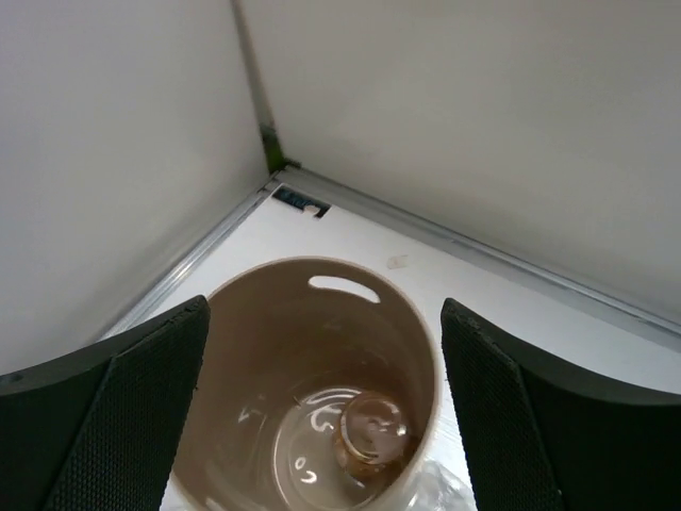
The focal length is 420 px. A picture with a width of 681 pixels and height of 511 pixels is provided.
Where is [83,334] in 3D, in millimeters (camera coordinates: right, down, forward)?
(-389, 110, 624)

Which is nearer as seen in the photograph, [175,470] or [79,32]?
[175,470]

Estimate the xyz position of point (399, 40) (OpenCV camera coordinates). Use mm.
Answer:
(66, -249, 466)

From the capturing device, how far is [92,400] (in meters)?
0.08

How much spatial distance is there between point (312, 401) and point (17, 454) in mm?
379

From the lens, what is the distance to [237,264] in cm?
65.4

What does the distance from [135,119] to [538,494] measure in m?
0.60

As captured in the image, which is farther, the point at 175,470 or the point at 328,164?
the point at 328,164

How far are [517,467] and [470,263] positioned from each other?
54.0cm

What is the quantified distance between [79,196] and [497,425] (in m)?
0.58

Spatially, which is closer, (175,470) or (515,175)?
(175,470)

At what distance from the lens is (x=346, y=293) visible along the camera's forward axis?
1.203ft

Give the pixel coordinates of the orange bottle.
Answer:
(372,437)

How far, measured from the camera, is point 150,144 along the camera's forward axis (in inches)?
22.72

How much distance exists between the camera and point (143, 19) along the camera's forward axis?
49.4 centimetres

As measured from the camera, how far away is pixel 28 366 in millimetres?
574

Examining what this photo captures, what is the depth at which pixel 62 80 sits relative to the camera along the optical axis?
45.3 centimetres

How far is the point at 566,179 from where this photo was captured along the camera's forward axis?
1.524 feet
